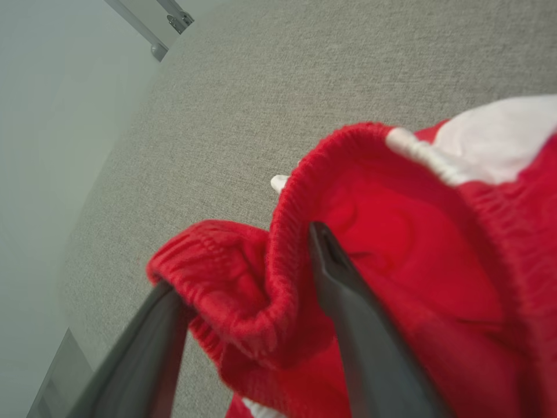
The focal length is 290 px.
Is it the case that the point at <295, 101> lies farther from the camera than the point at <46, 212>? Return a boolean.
False
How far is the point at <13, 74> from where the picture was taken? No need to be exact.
Roughly 495 mm from the viewpoint.
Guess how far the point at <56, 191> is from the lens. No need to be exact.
536 mm from the camera.
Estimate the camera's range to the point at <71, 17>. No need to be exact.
Around 540 mm.
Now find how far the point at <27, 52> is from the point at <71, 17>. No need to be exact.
Roughly 118 mm.
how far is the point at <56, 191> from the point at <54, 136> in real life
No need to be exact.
It's about 126 mm.
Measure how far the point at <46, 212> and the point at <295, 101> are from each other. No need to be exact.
Looks like 577 mm.
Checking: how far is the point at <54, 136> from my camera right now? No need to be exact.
Maybe 560 mm.
